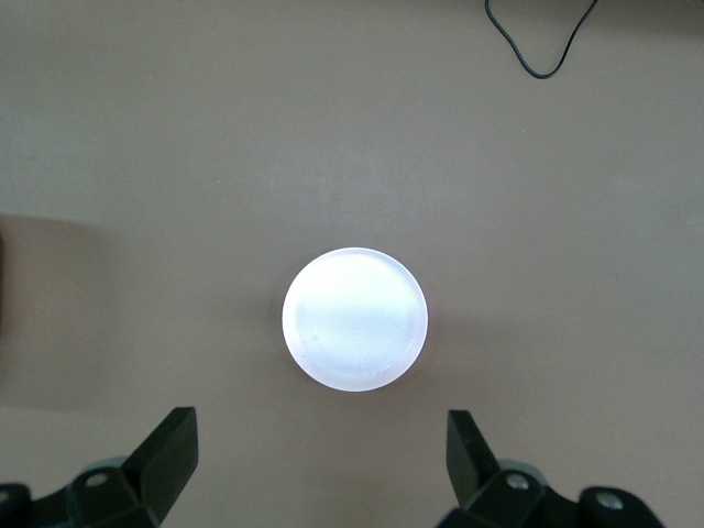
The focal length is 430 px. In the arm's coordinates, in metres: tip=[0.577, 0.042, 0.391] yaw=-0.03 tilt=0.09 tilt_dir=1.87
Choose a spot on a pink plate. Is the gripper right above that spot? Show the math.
Pink plate: at (355, 318)
Going straight down, the gripper lands at: (352, 302)
Gap right in the picture: about 0.004 m
Gap up in the picture: about -0.021 m
Picture right, in the arm's axes = (cos(yaw), sin(yaw)) = (cos(-0.03), sin(-0.03)) = (1.000, -0.030)
Picture up, in the arm's axes = (-sin(yaw), cos(yaw)) = (0.030, 1.000)
Move = gap right * picture right + gap up * picture up = 0.004 * (1.000, -0.030) + (-0.021) * (0.030, 1.000) = (0.003, -0.021) m
New position = tip + move = (0.577, 0.042) + (0.003, -0.021) = (0.580, 0.021) m
Distance to move = sqrt(0.003^2 + (-0.021)^2) = 0.021 m
Lined up (within 0.02 m)? 0.021 >= 0.02, so no
